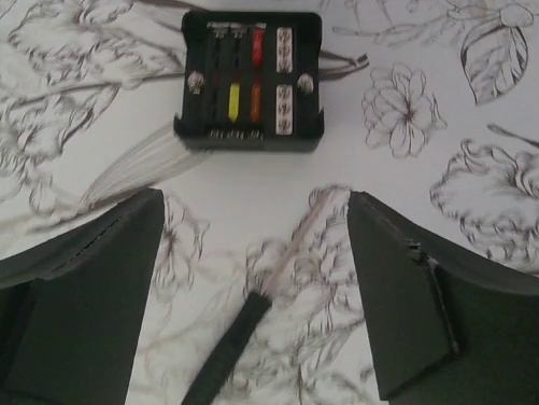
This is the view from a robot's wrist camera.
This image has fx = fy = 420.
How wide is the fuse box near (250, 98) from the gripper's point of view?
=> Something like 8.3 cm.
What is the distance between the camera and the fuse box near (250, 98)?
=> Somewhere near 25.8 cm.
